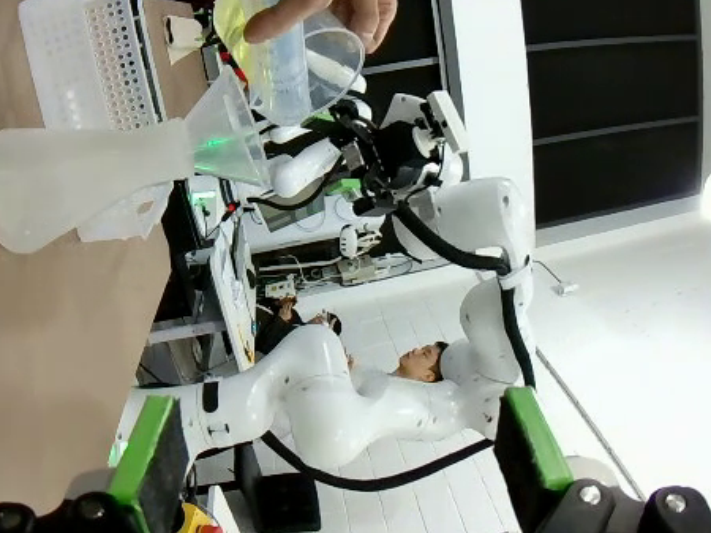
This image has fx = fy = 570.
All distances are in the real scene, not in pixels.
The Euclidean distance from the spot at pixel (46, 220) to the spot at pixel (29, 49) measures 21.1 centimetres.
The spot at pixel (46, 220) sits 40.0 centimetres from the camera.
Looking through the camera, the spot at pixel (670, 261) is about 493.6 centimetres away.
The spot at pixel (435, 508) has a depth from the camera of 299.7 centimetres.
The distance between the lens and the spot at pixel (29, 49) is 47.5 centimetres.
